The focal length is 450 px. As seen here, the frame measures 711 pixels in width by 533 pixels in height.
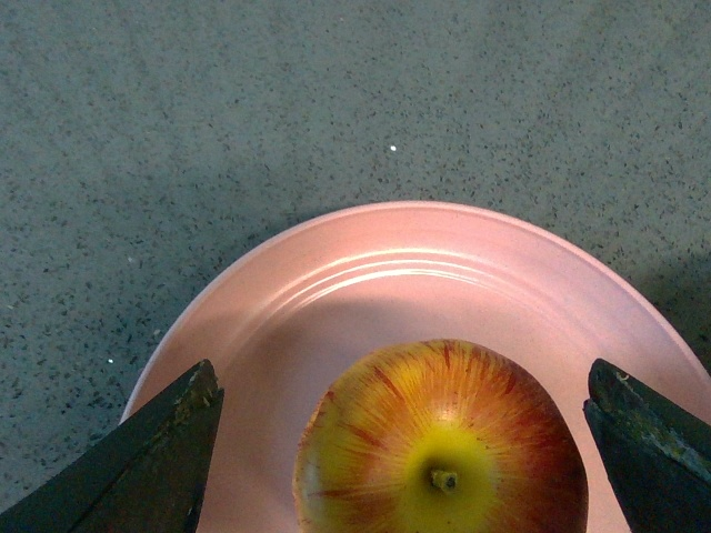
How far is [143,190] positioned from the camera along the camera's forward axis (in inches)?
8.45

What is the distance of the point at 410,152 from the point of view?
0.232 metres

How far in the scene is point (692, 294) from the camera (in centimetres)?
20.1

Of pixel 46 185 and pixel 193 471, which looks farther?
pixel 46 185

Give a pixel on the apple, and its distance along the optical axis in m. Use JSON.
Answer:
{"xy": [444, 443], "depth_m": 0.100}

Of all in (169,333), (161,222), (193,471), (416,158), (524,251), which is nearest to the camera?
(193,471)

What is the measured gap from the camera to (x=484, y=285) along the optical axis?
183 mm

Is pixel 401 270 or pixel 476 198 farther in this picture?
pixel 476 198

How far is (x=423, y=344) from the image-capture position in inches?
4.41

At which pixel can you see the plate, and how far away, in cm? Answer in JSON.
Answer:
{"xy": [366, 267], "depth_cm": 18.1}

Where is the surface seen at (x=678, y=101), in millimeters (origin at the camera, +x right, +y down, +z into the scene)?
(192, -102, 261)

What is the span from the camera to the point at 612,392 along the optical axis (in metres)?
0.089

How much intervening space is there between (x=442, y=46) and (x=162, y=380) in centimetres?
24.8

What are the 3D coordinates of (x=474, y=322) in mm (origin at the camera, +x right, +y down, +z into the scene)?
(49, 20, 181)

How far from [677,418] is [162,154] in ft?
0.758

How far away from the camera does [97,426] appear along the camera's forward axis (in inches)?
6.47

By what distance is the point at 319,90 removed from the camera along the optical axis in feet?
0.823

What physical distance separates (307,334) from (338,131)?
0.389ft

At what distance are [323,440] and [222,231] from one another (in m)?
0.130
